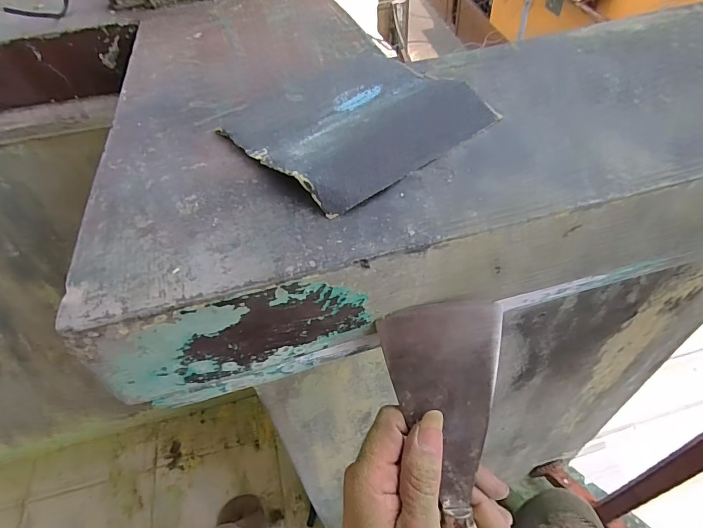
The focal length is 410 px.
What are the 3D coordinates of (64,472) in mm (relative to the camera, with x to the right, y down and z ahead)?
(-712, 516, 1014)

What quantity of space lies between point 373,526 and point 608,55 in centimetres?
36.6

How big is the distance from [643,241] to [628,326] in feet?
0.792

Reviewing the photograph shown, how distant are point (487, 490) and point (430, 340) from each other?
3.65 inches

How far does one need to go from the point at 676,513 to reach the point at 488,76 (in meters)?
2.064

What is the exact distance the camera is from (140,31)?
434 millimetres

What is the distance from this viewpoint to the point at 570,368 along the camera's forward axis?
50.1cm

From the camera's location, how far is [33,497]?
3.237ft

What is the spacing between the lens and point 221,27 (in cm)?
42.1

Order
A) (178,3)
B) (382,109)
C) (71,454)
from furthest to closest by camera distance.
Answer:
(71,454) > (178,3) > (382,109)

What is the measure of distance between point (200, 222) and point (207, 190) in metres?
0.027

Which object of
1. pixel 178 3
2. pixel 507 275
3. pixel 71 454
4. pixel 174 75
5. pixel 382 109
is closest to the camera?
pixel 507 275

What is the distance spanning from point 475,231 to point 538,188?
47mm

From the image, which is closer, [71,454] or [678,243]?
[678,243]

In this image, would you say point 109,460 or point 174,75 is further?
point 109,460

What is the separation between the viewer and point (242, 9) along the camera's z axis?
464 mm

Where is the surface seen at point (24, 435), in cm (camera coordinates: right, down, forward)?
(-80.9, 42.3, 101.1)

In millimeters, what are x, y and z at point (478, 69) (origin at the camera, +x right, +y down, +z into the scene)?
(100, -153, 322)

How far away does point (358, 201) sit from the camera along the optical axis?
0.216 metres

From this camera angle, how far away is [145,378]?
20.8 cm

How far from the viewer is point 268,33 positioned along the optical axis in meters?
0.400

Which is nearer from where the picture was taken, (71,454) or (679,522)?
(71,454)

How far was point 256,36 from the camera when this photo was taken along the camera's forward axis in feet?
1.293
